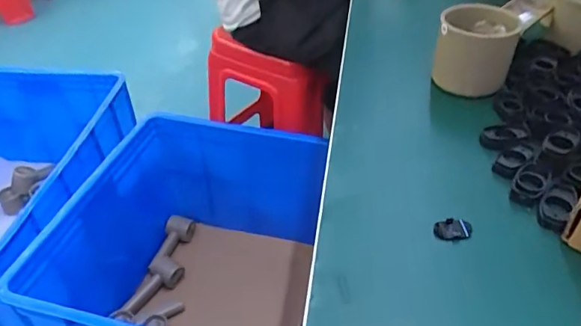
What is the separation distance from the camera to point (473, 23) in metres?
0.378

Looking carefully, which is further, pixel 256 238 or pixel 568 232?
pixel 256 238

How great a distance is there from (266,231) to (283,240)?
4.7 centimetres

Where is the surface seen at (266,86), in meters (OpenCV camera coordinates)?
(-0.049, -0.158, 0.962)

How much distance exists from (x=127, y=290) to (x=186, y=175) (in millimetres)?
270

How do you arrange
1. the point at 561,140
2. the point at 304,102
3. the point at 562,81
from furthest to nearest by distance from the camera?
1. the point at 304,102
2. the point at 562,81
3. the point at 561,140

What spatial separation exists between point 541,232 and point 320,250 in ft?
0.411

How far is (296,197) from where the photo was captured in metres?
1.054

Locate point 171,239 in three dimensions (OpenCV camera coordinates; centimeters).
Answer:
(-27.6, 17.7, 107.9)

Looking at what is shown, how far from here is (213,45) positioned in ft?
3.492

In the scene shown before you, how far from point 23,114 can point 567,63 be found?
3.912 feet

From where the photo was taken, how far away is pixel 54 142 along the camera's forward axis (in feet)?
3.967

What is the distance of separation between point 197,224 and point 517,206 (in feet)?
2.982

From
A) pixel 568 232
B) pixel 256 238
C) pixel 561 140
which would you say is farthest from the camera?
pixel 256 238

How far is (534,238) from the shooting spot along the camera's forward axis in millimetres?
260

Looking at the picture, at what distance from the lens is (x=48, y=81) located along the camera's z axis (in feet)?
3.640

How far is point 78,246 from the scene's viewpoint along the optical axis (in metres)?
0.819

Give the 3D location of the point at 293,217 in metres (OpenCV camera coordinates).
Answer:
(0.006, 0.129, 1.093)

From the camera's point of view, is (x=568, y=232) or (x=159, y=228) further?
(x=159, y=228)

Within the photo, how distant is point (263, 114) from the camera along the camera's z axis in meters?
1.364

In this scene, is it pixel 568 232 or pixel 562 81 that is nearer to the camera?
pixel 568 232

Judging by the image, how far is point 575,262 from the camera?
248 mm

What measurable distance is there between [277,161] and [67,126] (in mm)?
570
